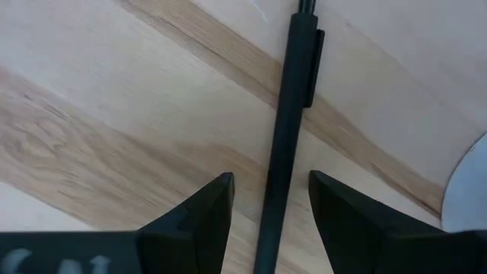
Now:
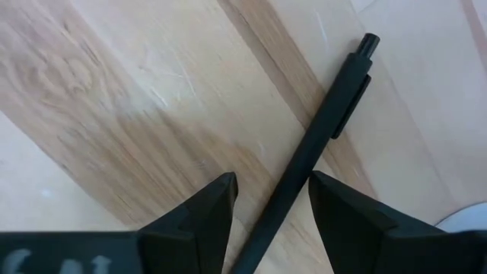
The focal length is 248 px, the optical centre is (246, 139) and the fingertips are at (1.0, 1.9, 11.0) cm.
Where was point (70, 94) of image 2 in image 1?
[54, 152]
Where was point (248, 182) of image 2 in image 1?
[238, 176]
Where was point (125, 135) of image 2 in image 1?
[113, 172]
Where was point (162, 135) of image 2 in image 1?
[144, 161]
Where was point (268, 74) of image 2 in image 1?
[215, 68]
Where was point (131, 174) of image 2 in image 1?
[131, 204]
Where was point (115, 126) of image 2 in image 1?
[101, 167]
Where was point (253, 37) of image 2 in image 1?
[187, 39]
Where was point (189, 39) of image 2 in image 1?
[129, 65]
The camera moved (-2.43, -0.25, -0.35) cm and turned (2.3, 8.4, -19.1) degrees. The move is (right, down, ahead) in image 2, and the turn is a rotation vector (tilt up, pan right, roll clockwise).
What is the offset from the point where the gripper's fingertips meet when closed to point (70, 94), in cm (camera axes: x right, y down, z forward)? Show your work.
In image 1: (54, 152)
Lens distortion: small
Corrected for the turn = (54, 152) rotated by (-2.3, -8.4, 19.1) degrees = (-5, 85)
Shift in x = -5 - 70 = -75 px
Pixels from centre = -5 - 246 = -251 px
Depth = (focal length × move right - pixels from centre × move ahead) / shift = (248 × (-2.43) - (-251) × (-0.35)) / (-75) = (-602.64 - 87.85) / (-75) = -690.49 / (-75) = 9.2 cm
Right of the camera = (x - centre x) × depth / focal length = (70 - 246) × 9.2 / 248 = -6.5 cm
Down from the camera = (y - centre y) × depth / focal length = (94 - 139) × 9.2 / 248 = -1.7 cm
Offset = (right, down, depth) - fingertips = (-6.5, -1.7, 9.2) - (1.0, 1.9, 11.0) = (-7.5, -3.6, -1.8) cm
Would closing now pinch that exact spot? no
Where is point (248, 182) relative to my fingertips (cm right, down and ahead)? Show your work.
In image 1: (238, 176)
Lens distortion: small
Corrected for the turn = (238, 176) rotated by (-2.3, -8.4, 19.1) degrees = (188, 176)
Shift in x = 188 - 248 = -60 px
Pixels from centre = 188 - 246 = -58 px
Depth = (focal length × move right - pixels from centre × move ahead) / shift = (248 × (-2.43) - (-58) × (-0.35)) / (-60) = (-602.64 - 20.3) / (-60) = -622.94 / (-60) = 10.4 cm
Right of the camera = (x - centre x) × depth / focal length = (248 - 246) × 10.4 / 248 = 0.1 cm
Down from the camera = (y - centre y) × depth / focal length = (182 - 139) × 10.4 / 248 = 1.8 cm
Offset = (right, down, depth) - fingertips = (0.1, 1.8, 10.4) - (1.0, 1.9, 11.0) = (-0.9, -0.1, -0.6) cm
Would closing now pinch that exact spot? yes
